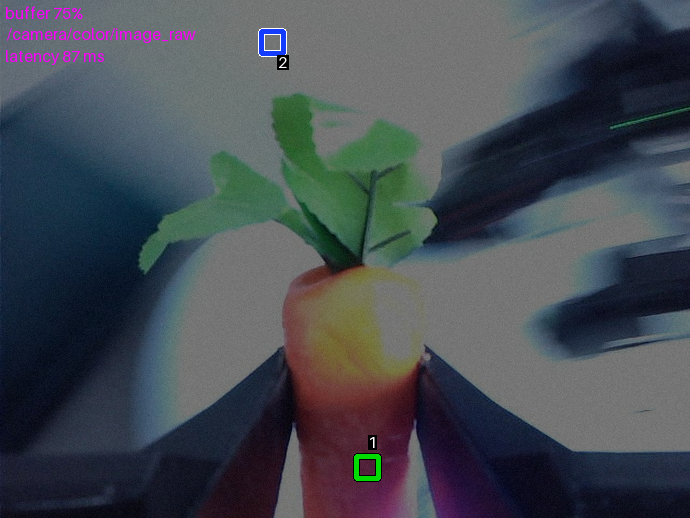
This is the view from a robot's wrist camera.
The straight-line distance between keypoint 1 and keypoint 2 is 555mm.
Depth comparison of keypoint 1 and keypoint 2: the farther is keypoint 2.
